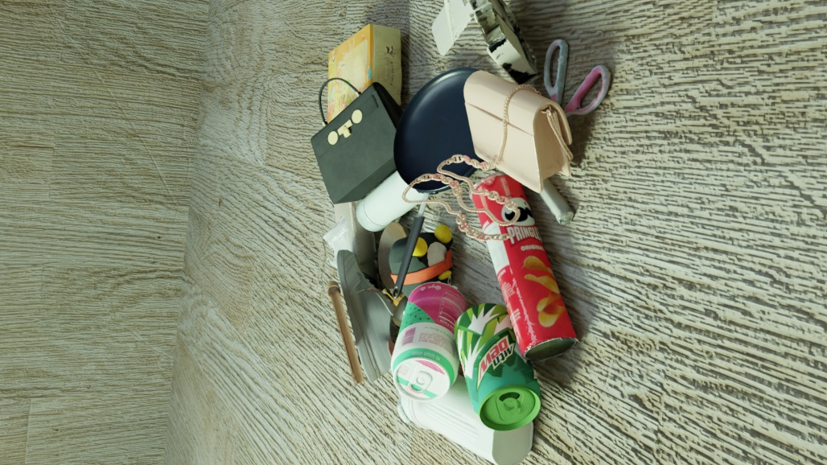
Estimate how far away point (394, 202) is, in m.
1.196
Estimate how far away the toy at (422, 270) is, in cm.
111.8
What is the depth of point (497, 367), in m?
0.869
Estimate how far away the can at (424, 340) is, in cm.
101.2
